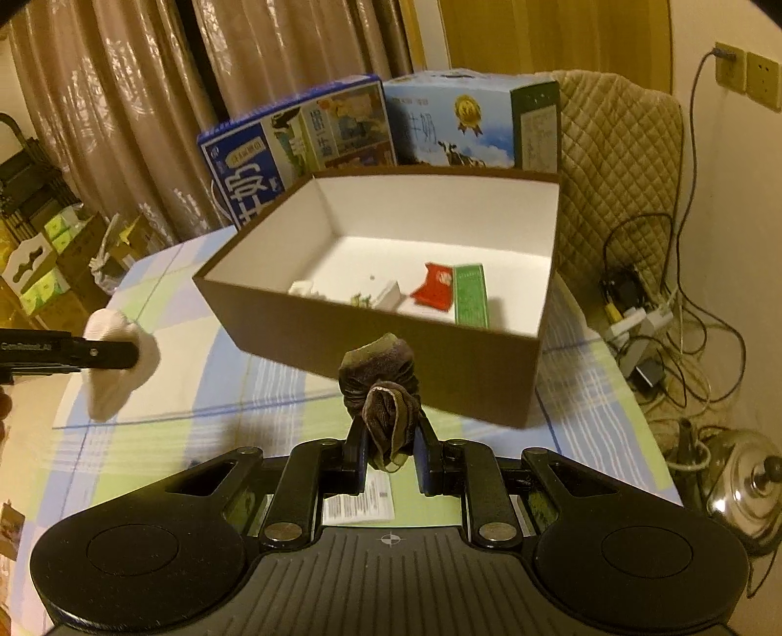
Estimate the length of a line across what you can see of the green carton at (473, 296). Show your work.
Actual size ≈ 3.1 cm
Endpoints: (453, 298), (487, 296)
Size in pixels = √((487 − 453)² + (298 − 296)²) = 34 px
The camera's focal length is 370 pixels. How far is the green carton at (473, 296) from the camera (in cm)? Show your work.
Depth = focal length × actual size ÷ size in pixels = 370 × 3.1 ÷ 34 = 33.7 cm
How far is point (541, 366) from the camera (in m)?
0.33
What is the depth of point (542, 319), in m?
0.22
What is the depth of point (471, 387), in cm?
27.3
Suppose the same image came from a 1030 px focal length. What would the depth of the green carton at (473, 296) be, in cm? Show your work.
Depth = focal length × actual size ÷ size in pixels = 1030 × 3.1 ÷ 34 = 93.9 cm
